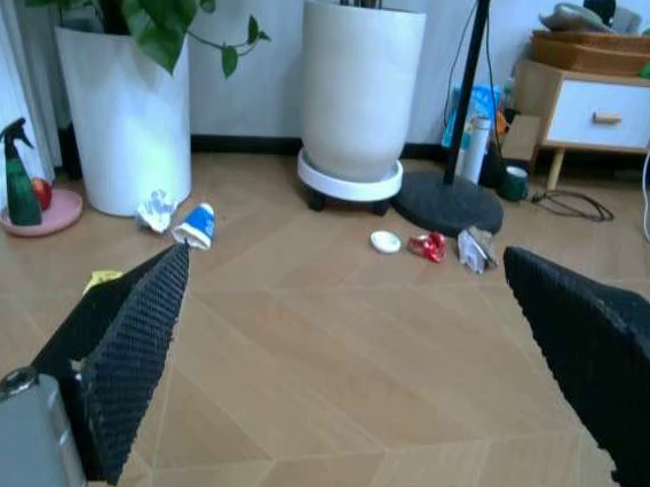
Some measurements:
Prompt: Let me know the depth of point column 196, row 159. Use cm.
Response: About 155.7 centimetres.

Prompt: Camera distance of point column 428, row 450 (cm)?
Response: About 67.5 centimetres.

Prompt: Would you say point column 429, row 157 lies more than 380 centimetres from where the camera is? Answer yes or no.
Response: No.

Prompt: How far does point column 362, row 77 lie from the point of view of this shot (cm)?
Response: About 111.8 centimetres.

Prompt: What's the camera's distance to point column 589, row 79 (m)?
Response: About 1.513 metres.

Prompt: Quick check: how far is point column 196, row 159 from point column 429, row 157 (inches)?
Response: About 43.6 inches.

